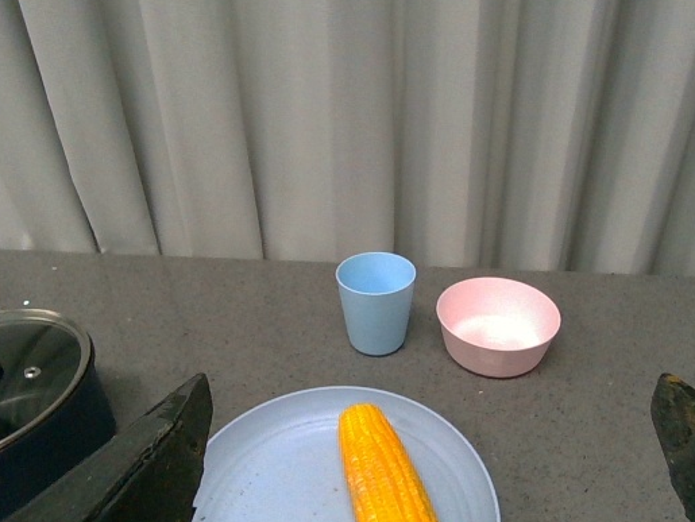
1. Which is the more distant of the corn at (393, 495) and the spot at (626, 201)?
The spot at (626, 201).
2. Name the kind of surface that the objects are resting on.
A grey speckled tabletop
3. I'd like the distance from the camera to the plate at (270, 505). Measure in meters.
~0.394 m.
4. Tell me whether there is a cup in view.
Yes, there is.
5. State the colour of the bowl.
The bowl is pink.
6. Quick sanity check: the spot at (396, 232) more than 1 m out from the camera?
No.
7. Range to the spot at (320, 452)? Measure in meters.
~0.431 m.
